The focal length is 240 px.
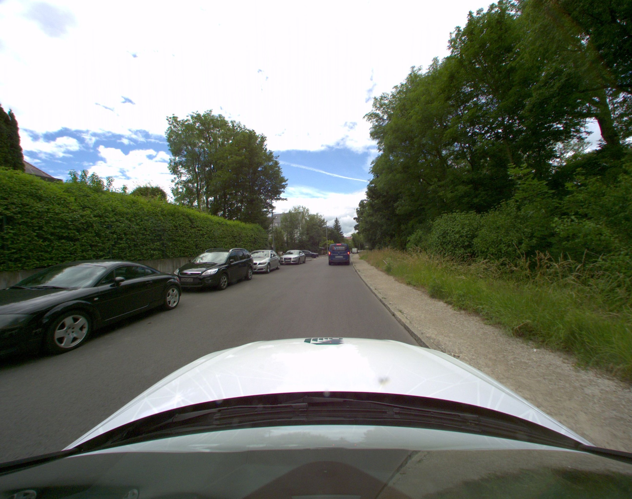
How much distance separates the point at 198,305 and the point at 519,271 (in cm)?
845

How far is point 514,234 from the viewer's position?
6.16 meters

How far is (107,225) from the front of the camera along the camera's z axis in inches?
309

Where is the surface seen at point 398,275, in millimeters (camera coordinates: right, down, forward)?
(3410, 1169, 10373)

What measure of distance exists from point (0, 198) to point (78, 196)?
2.13 meters

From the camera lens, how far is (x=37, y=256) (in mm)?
5967

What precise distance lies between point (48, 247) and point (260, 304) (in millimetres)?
5767

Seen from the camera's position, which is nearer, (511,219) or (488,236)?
(511,219)

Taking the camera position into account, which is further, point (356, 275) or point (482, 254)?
point (356, 275)

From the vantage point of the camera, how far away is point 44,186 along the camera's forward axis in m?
6.47

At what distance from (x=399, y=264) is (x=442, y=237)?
218 cm

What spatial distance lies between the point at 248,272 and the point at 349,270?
7.20 meters

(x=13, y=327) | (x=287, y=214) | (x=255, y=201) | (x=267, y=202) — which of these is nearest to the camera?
(x=13, y=327)

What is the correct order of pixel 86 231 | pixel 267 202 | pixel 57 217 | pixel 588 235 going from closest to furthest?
pixel 588 235, pixel 57 217, pixel 86 231, pixel 267 202

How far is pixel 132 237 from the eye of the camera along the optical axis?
8.77 m

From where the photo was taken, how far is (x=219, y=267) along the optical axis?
28.7 feet

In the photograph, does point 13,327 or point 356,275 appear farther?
point 356,275

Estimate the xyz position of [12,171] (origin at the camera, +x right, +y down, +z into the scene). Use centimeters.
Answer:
(-790, -194, 606)

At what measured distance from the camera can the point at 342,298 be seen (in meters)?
7.14

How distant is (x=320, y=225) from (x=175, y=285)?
176 feet

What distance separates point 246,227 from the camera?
2045cm

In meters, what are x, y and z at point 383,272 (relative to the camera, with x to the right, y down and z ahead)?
(3.42, 1.29, 12.79)

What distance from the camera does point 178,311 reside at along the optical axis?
19.3 feet
